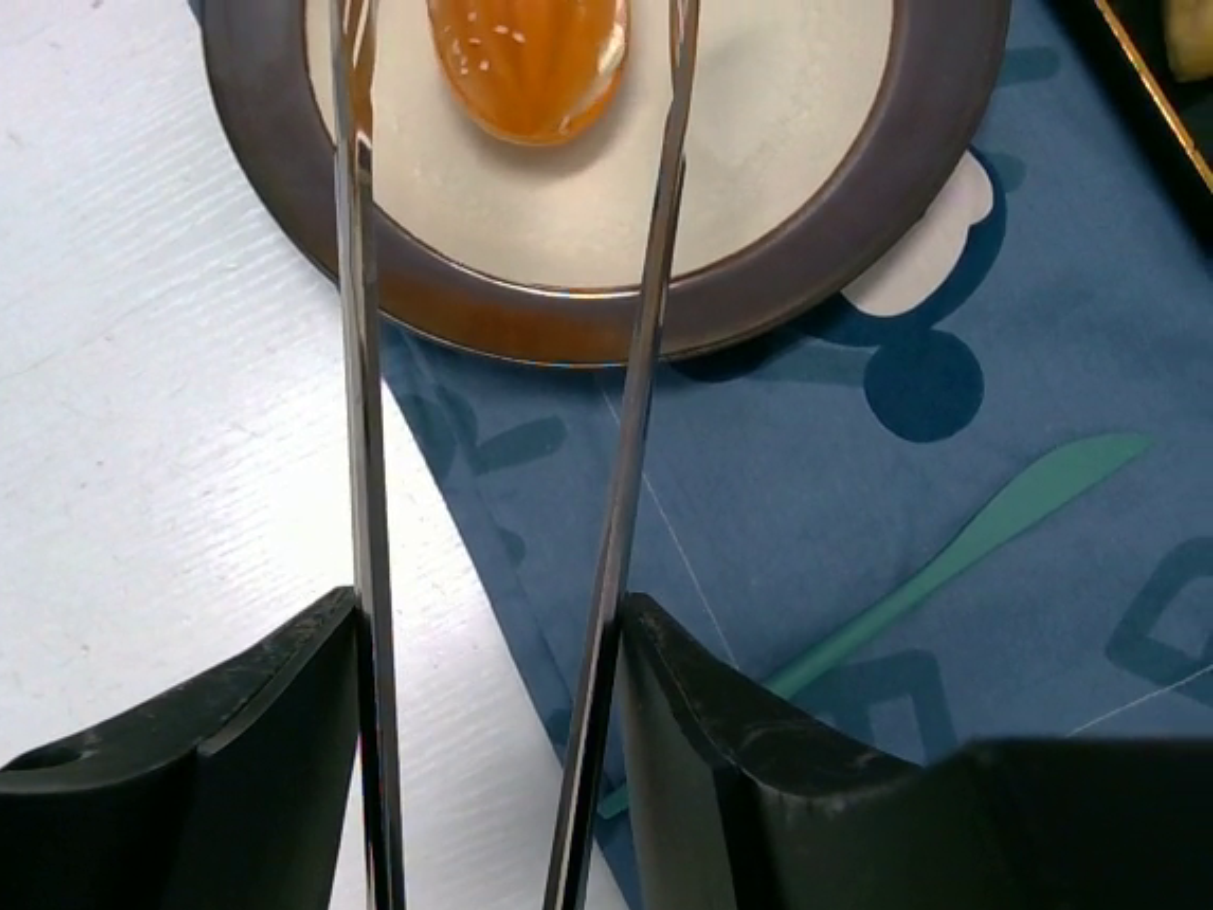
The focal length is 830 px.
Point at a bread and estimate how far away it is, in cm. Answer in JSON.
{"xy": [526, 62], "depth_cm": 21.9}
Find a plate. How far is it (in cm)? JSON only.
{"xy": [875, 235], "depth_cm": 22.1}
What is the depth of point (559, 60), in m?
0.219
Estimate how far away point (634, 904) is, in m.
0.243
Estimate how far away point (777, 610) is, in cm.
24.2
